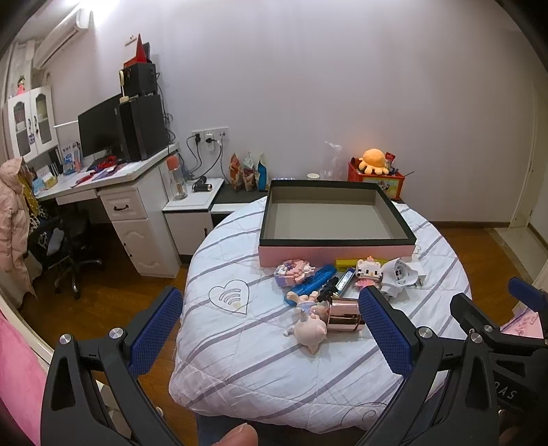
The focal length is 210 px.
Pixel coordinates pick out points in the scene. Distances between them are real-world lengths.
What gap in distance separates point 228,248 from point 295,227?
147 mm

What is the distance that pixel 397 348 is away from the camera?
6.3 centimetres

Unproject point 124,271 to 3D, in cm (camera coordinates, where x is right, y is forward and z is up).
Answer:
(-112.1, 128.0, -36.2)

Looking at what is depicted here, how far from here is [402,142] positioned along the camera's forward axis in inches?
47.08

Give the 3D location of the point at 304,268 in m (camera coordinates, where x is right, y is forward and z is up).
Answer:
(0.047, 0.317, -0.069)

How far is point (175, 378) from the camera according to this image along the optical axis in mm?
228

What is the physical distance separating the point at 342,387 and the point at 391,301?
0.159 m

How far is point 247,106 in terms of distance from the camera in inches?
44.97

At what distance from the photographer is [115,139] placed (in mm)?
1058

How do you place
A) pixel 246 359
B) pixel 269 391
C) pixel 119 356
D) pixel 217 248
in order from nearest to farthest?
pixel 119 356 < pixel 269 391 < pixel 246 359 < pixel 217 248

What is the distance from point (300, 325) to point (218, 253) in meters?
0.218

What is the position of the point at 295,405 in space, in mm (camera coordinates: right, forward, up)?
(26, 174, -206)

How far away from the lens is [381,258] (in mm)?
337

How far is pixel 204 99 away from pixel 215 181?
1.821ft

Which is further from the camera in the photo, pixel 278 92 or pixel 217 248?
pixel 278 92

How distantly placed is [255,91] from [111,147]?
1.054 m

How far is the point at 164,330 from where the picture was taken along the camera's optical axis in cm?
8.1

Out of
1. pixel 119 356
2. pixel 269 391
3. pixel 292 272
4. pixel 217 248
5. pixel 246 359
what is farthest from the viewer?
pixel 217 248

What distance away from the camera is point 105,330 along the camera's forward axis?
863 mm

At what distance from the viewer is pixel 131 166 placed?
922mm

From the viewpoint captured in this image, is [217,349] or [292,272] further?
[292,272]

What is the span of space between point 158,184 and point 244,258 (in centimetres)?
96.0

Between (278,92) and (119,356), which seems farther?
(278,92)
